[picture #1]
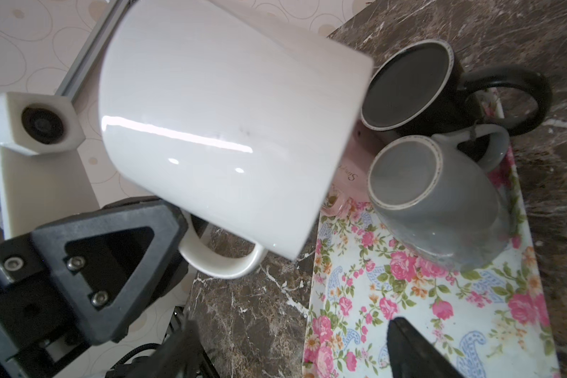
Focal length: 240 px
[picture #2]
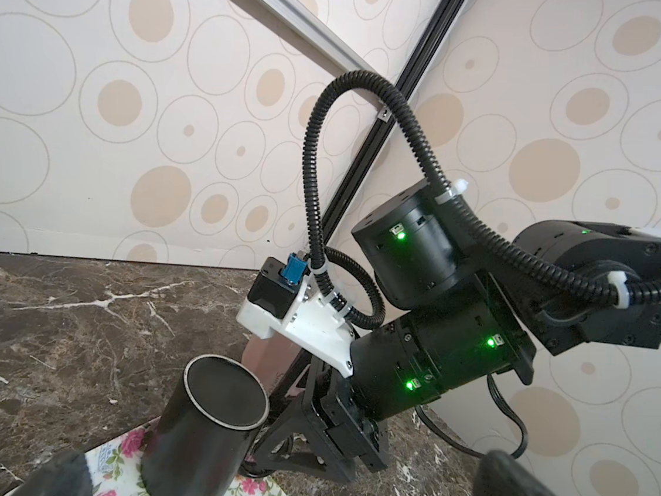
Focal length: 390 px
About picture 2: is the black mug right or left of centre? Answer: left
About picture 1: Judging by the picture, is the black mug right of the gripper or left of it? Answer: right
